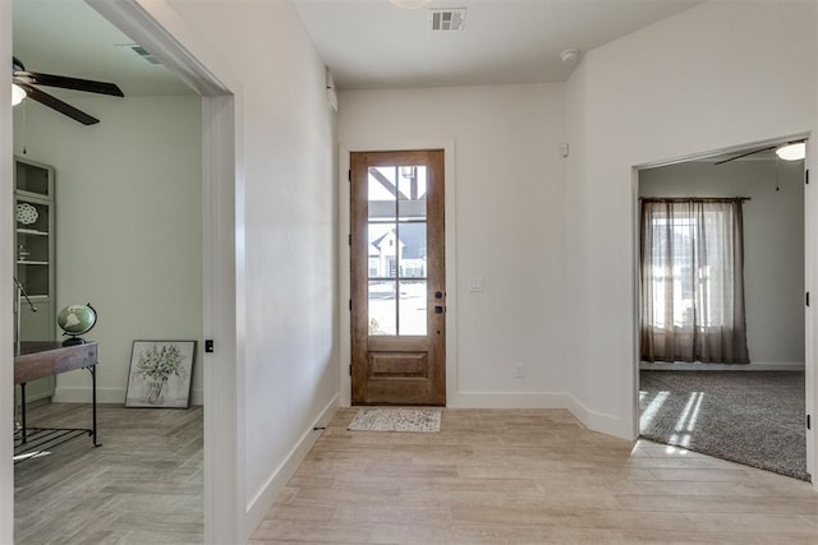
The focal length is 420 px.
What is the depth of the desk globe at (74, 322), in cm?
286.2
